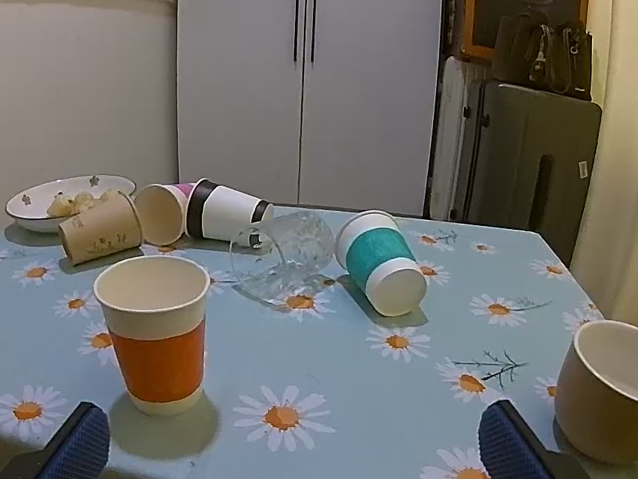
> Suppose the teal-banded cup were placed in the tan mug's spot. Would it appear larger in the camera image than it does now?
yes
> Which direction should a lid resting on the tan mug be shifted in the image to cover the teal-banded cup instead, right or left?
left
> In a camera coordinate system whose z axis points into the scene, would the teal-banded cup sit at a higher z than the tan mug?
yes
> Suppose the tan mug is to be moved into the teal-banded cup's column of the photo. Is the needed shift toward the left?
yes
> Trimming the picture strip by strip from its bottom, does the teal-banded cup survive longer than the tan mug?
yes
